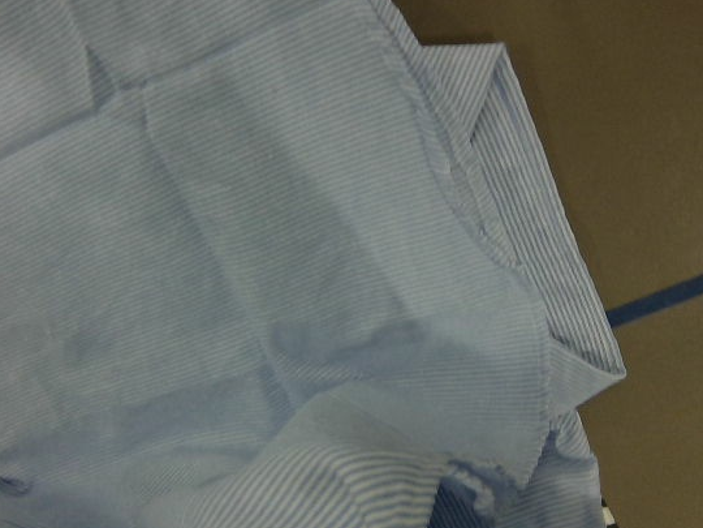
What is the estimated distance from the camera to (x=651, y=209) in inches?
10.04

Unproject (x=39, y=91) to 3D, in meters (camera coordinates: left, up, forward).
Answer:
(0.133, 0.073, 0.255)

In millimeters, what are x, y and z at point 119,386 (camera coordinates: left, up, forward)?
(116, -61, 301)

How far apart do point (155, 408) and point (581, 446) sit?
210 mm

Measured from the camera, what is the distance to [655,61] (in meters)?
0.23

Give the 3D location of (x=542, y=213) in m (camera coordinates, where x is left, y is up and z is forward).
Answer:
(-0.082, 0.022, 0.260)

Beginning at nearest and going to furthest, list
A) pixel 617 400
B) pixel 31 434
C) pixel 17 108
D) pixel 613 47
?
pixel 613 47, pixel 17 108, pixel 617 400, pixel 31 434

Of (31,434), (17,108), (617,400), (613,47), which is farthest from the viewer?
(31,434)

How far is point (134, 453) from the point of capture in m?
0.31

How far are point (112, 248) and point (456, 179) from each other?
0.520ft

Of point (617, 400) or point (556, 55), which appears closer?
point (556, 55)

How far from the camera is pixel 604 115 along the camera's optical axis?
24.2 centimetres

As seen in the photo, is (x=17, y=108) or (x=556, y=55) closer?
(x=556, y=55)

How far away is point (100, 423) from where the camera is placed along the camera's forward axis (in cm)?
31.0

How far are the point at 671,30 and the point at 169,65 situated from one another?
0.20 m

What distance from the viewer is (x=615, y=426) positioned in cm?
29.9

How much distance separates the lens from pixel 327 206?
252 millimetres

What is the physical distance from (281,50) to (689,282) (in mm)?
201

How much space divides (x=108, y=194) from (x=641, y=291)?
0.24 meters

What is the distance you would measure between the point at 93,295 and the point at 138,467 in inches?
3.75

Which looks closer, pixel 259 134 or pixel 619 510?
pixel 259 134

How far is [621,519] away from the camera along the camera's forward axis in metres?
0.32

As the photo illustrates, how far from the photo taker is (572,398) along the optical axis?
0.28 metres
